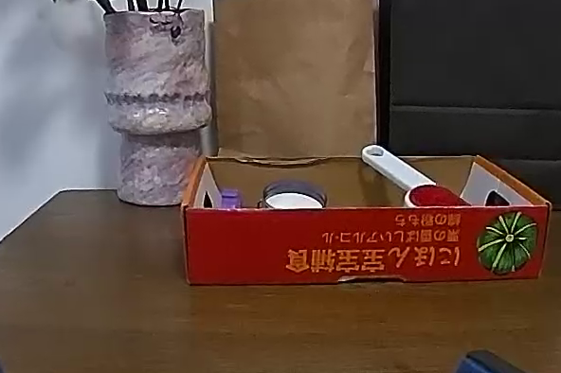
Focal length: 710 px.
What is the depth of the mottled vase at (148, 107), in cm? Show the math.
Actual span: about 12.4 cm
Edges: (109, 109), (210, 106)
Span in the image = sqrt((210 - 109)^2 + (109 - 106)^2) = 101 px
Depth = focal length * actual span / span in the image = 710 * 12.4 / 101 = 87.2 cm
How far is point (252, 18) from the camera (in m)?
0.891
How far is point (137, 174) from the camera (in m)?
0.881
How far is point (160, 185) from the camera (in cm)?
87.8
